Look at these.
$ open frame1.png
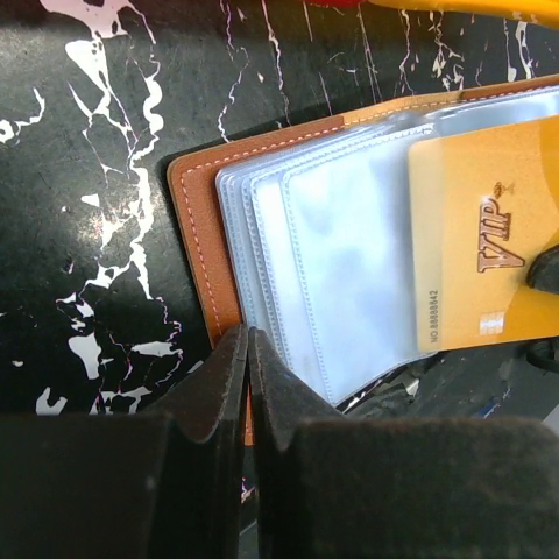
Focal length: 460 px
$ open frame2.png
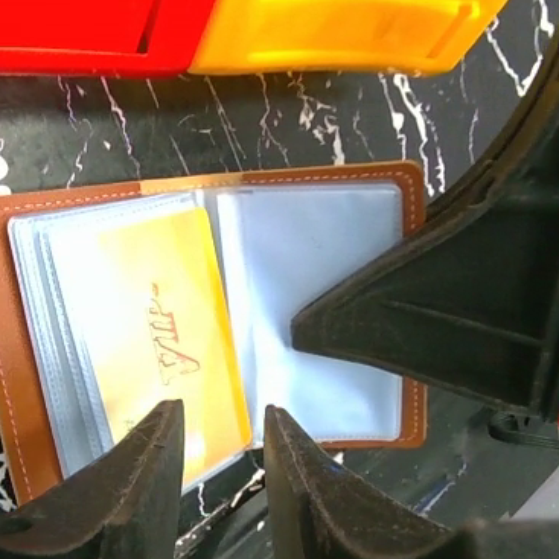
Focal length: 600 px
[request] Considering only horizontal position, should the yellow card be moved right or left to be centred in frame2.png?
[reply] right
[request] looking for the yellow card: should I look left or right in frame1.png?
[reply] right
